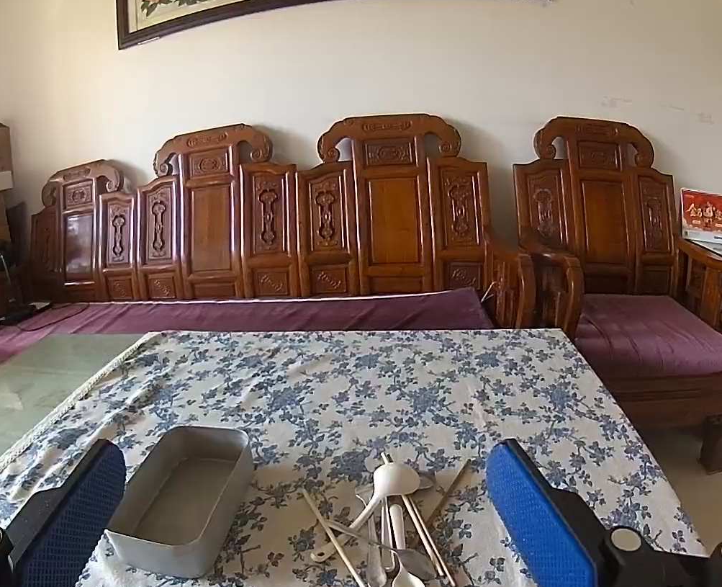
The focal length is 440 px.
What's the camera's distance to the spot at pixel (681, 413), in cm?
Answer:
Its depth is about 96.1cm.
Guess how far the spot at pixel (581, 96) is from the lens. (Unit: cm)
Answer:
About 145.3cm.
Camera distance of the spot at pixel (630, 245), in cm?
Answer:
It's about 146.4cm away.
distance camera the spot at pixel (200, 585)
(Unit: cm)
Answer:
That's 35.2cm.
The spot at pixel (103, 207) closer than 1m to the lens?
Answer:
No.
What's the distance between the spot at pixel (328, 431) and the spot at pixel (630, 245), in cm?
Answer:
Close to 142.4cm.
